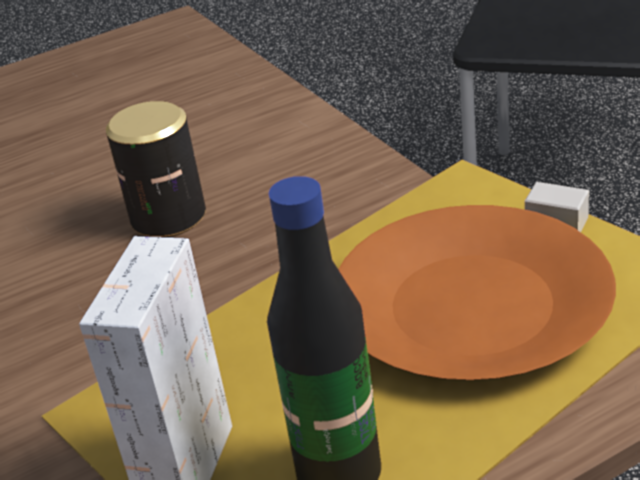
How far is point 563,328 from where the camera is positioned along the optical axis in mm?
823

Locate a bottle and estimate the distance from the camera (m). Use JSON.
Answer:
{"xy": [319, 345], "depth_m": 0.643}

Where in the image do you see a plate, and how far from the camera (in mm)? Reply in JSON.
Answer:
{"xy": [478, 291], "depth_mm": 882}

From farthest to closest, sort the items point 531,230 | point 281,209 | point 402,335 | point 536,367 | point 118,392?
point 531,230
point 402,335
point 536,367
point 118,392
point 281,209

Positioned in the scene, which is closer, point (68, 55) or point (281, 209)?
point (281, 209)

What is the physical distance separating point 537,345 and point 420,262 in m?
0.146

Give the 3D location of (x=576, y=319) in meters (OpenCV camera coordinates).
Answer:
(0.197, 0.061, 0.825)

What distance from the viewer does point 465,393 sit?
79.3 cm

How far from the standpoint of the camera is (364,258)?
35.90 inches

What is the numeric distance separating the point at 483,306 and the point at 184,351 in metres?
0.278

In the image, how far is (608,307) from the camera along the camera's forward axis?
81.5 cm

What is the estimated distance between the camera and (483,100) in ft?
9.781

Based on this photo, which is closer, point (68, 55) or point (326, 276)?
point (326, 276)

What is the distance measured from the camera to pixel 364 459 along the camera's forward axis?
71.0cm

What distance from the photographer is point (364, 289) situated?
0.887 m

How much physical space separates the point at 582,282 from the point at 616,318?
0.040 m

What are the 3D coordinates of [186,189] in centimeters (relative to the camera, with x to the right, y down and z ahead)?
(-12.4, -4.7, 99.4)

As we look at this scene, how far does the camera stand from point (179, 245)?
27.15 inches

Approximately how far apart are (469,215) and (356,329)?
318mm
